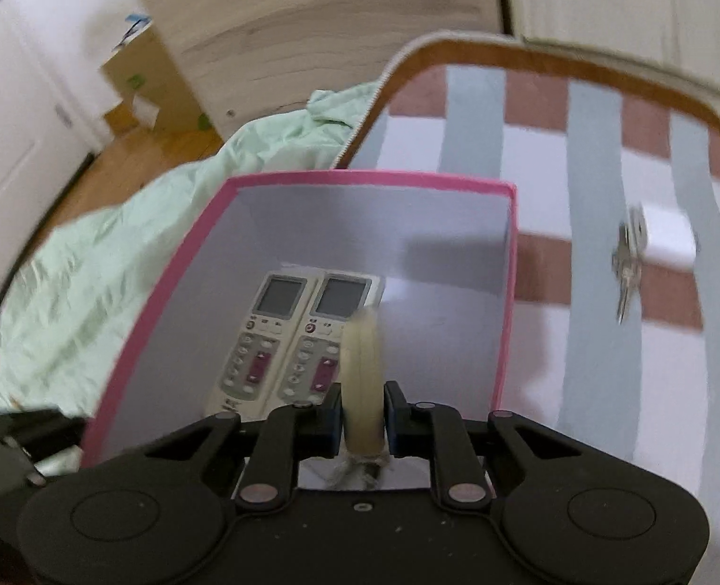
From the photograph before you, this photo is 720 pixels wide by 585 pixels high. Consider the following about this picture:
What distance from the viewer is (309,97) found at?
42.1cm

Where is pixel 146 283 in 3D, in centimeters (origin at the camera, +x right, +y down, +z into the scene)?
(-25.1, -1.3, 36.3)

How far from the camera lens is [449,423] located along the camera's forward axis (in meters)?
0.083

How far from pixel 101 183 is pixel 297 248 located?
84.4 cm

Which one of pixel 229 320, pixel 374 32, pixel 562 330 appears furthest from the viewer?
pixel 374 32

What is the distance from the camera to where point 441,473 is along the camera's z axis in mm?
61

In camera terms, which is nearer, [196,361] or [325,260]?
[196,361]

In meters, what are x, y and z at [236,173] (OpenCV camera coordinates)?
(-0.156, -0.153, 0.412)

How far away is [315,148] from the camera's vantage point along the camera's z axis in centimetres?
39.2

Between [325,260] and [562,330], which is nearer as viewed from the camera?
[562,330]

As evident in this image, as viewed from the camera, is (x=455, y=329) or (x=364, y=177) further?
(x=455, y=329)

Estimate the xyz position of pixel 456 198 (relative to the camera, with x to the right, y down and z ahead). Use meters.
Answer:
(0.056, -0.055, 0.195)

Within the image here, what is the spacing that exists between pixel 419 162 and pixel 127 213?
486mm

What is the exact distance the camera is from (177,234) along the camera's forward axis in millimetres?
369

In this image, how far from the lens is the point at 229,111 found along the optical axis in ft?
1.531

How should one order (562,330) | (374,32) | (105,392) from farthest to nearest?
(374,32)
(562,330)
(105,392)

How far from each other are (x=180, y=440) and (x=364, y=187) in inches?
7.04

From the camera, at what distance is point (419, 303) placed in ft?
0.879

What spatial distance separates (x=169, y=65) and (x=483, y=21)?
1.726 feet

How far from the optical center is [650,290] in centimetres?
21.5

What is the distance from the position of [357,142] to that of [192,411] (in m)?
0.320

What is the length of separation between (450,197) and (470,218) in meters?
0.019

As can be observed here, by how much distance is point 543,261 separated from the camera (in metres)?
0.259
